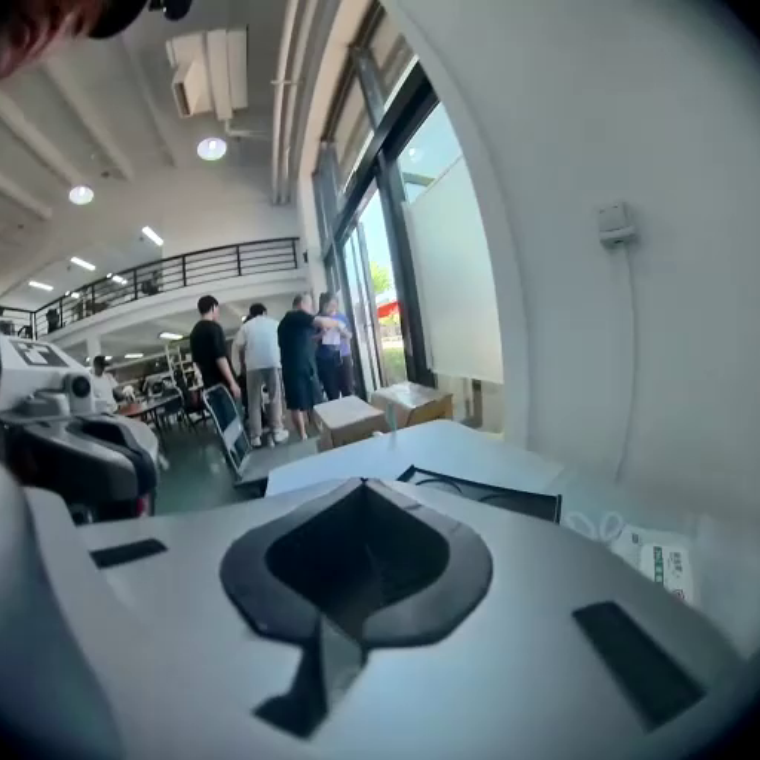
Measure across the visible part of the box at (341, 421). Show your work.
Real span ~ 29.4 cm
Edge pixels: (321, 427), (378, 411)
Apparent span = sqrt((378 - 321)**2 + (427 - 411)**2) = 59 px
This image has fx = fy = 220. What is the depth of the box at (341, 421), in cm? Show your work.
Distance from the camera = focal length * real span / apparent span = 220 * 29.4 / 59 = 109.6 cm
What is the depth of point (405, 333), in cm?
164.1
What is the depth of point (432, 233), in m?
1.281
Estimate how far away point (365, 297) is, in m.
2.357
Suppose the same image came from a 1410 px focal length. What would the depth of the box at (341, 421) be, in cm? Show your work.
Distance from the camera = focal length * real span / apparent span = 1410 * 29.4 / 59 = 702.6 cm
